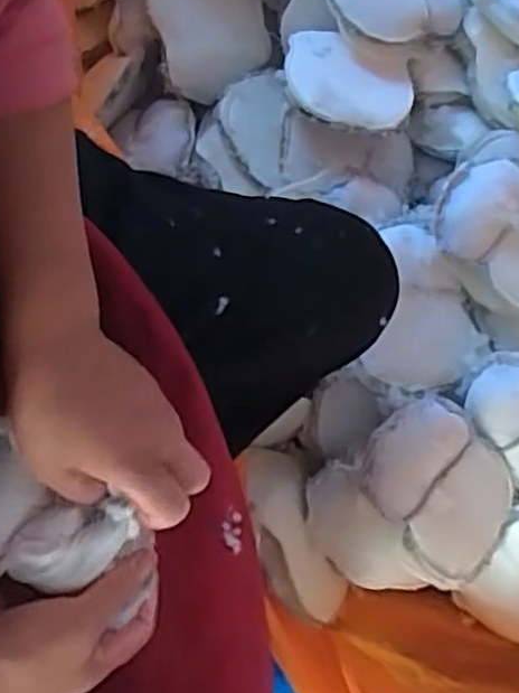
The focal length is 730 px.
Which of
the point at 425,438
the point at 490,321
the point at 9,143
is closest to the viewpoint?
the point at 9,143

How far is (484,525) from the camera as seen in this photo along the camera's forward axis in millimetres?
791

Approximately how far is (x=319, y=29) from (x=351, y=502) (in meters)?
0.516

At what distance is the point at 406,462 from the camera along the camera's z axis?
0.735m

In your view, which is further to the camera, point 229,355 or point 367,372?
point 367,372

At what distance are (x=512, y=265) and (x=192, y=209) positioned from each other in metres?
0.383

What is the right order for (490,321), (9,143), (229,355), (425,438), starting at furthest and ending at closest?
(490,321) → (425,438) → (229,355) → (9,143)

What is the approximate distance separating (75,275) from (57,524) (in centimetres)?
13.9

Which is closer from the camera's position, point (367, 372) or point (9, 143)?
point (9, 143)

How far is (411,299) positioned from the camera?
783mm

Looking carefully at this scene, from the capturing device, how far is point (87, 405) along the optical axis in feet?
1.313

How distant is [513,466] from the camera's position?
2.645 feet

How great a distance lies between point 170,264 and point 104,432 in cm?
17.3

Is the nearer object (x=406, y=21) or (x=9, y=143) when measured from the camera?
(x=9, y=143)

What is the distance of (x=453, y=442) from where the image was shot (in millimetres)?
745

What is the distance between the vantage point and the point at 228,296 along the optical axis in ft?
1.787

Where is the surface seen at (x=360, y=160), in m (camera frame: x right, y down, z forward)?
(0.120, -0.221, 0.851)

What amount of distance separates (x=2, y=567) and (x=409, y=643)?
55.8cm

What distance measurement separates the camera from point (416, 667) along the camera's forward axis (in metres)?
0.863

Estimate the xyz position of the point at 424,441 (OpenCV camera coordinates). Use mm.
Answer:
(155, 83, 740)

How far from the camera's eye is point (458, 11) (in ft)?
2.644

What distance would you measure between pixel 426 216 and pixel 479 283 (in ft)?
0.288

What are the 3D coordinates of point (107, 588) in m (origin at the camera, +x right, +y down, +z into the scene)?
(-0.086, 0.131, 0.446)
